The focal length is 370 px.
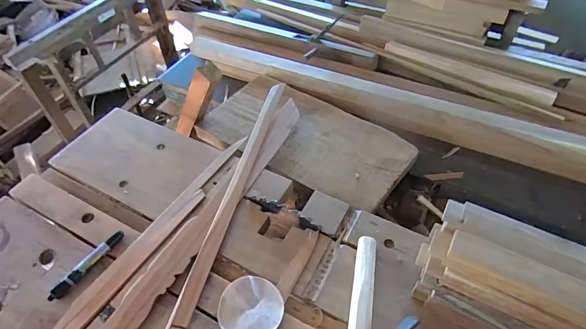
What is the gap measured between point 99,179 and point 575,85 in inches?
41.11

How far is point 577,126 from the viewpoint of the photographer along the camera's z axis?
785 millimetres

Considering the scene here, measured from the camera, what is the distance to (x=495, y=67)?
931 millimetres

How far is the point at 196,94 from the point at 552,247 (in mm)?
629

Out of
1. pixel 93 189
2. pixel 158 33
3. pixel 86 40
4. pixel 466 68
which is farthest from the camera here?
pixel 158 33

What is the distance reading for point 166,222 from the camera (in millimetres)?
645

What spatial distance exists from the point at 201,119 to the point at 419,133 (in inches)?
19.32

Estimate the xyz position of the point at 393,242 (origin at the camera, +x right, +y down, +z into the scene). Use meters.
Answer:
(0.166, 0.129, 0.618)

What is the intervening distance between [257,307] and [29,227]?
425mm

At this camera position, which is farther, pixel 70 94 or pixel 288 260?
pixel 70 94

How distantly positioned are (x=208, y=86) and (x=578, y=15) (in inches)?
75.33

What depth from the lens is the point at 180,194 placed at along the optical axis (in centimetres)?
68.9

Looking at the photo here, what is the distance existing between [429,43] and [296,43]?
348 millimetres

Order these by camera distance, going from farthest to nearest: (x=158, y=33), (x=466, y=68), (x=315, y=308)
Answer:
(x=158, y=33)
(x=466, y=68)
(x=315, y=308)

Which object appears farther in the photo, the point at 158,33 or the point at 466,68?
the point at 158,33

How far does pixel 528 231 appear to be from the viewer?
46.2cm

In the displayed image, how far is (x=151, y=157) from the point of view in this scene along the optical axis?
0.745 metres

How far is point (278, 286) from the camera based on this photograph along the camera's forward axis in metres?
0.569

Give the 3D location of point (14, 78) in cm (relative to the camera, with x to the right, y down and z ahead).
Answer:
(-126.3, -39.0, 169.5)

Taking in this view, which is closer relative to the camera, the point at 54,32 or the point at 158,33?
the point at 54,32

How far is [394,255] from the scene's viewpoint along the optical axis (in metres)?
0.605

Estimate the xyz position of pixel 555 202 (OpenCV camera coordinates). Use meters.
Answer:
(0.513, 0.074, 0.731)

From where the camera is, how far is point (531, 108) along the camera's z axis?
2.750 feet
